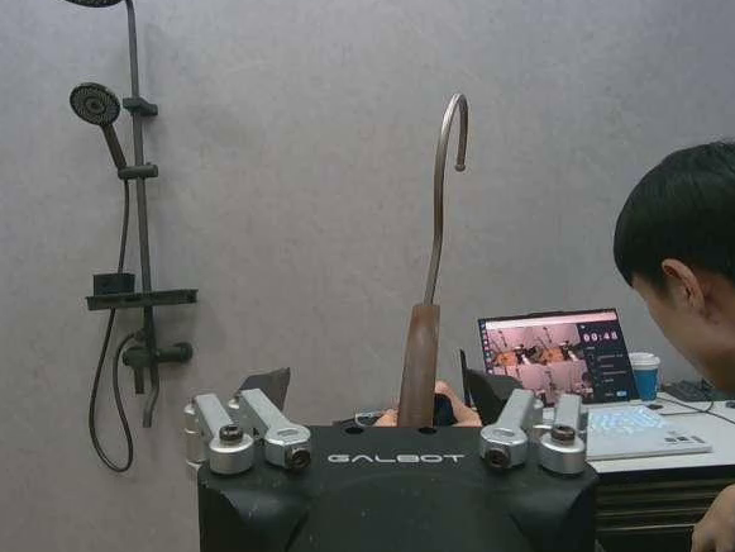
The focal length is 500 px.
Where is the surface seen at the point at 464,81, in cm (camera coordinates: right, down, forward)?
(27.6, -55.4, 140.1)

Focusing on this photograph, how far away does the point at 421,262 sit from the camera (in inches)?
55.21

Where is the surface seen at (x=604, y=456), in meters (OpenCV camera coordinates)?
(0.435, 0.332, 0.919)

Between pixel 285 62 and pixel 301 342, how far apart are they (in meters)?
0.809

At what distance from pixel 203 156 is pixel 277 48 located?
0.380 m

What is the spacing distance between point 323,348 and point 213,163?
0.621 meters

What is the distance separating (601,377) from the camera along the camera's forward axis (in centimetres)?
117.3

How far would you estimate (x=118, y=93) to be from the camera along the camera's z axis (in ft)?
4.670

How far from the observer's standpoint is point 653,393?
1.221 meters

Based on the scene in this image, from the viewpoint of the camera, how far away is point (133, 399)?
4.637ft

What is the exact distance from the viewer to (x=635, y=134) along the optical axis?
54.80 inches

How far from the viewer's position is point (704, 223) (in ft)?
1.584

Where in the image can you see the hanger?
[420, 367]

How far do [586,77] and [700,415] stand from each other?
0.925 m

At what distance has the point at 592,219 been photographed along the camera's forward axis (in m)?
1.394
